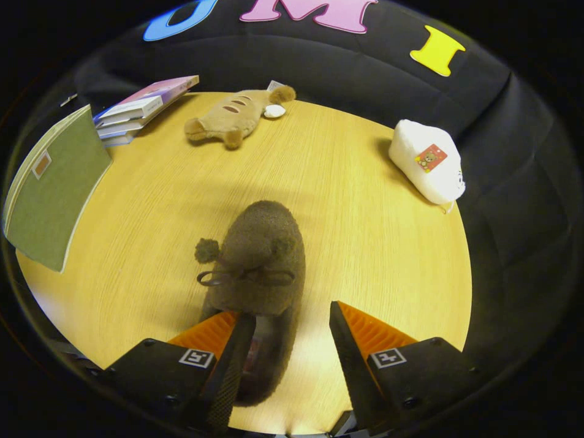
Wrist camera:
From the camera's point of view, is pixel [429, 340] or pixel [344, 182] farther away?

Pixel [344, 182]

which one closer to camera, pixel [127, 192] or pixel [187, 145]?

Pixel [127, 192]

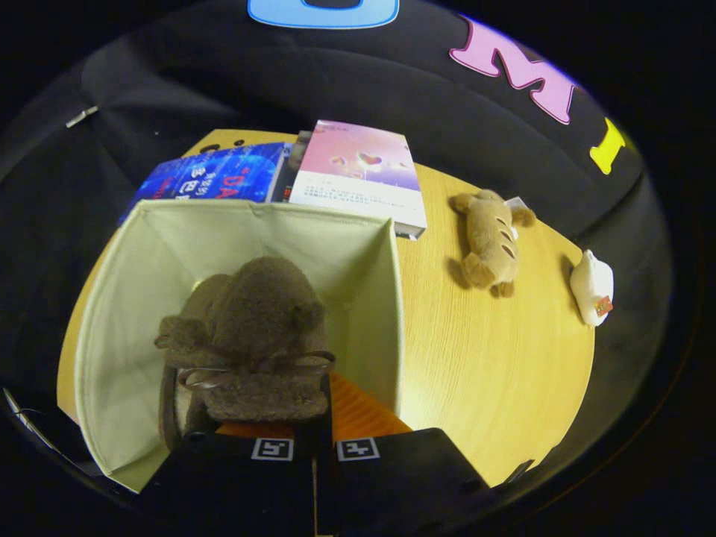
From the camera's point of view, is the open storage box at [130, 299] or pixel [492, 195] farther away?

Pixel [492, 195]

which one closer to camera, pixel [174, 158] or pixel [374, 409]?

Pixel [374, 409]

